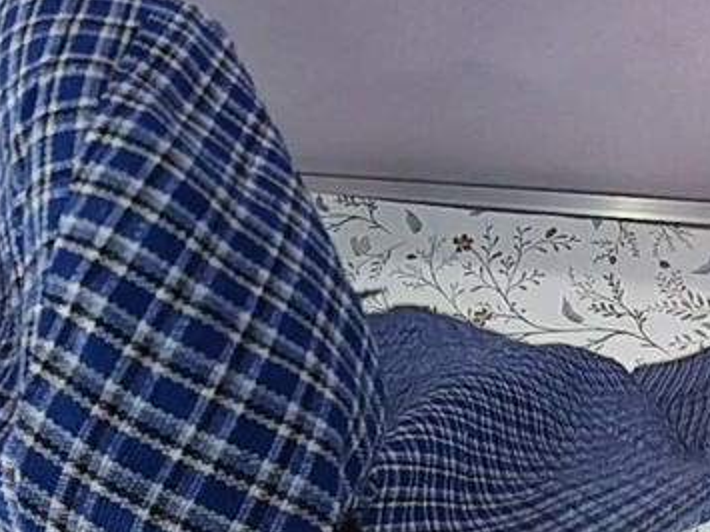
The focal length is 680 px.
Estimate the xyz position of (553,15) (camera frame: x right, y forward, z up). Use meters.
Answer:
(0.133, 0.416, 0.162)

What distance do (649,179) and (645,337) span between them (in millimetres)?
134

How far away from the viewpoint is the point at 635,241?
0.53 m

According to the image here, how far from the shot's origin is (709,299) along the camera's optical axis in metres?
0.48

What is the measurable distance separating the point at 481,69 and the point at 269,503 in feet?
1.50

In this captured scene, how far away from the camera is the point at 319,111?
0.62 meters

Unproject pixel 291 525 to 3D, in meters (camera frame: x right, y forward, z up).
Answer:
(-0.007, 0.078, -0.031)

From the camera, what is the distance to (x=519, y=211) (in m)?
0.59

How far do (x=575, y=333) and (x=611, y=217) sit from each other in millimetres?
109

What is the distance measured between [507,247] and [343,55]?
0.21 metres

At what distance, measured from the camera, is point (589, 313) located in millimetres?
523

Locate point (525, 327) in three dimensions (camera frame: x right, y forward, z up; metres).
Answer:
(0.137, 0.540, -0.051)

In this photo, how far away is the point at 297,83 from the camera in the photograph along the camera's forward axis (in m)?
0.59

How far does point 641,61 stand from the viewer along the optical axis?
0.42 m

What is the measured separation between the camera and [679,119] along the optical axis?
45.8 centimetres

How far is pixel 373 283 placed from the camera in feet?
2.04

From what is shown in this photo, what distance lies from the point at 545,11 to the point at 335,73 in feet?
0.66
